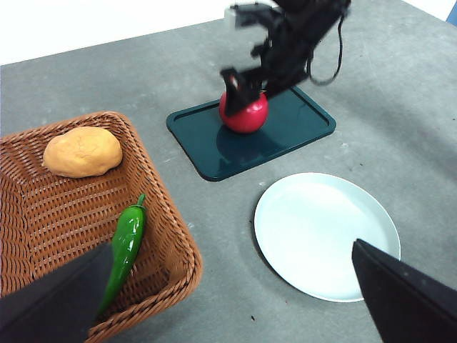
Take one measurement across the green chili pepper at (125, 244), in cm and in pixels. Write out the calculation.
Physical size ≈ 13.6 cm
Edge pixels: (104, 311), (141, 194)
Size in the image = √((141 - 104)² + (311 - 194)²) = 123 px
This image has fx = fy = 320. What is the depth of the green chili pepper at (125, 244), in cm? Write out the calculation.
Distance = focal length × physical size / size in the image = 320 × 13.6 / 123 = 35.4 cm
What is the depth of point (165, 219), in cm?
36.9
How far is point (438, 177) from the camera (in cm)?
52.2
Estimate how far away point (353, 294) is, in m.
0.378
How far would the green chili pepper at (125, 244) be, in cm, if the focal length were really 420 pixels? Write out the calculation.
Distance = focal length × physical size / size in the image = 420 × 13.6 / 123 = 46.4 cm
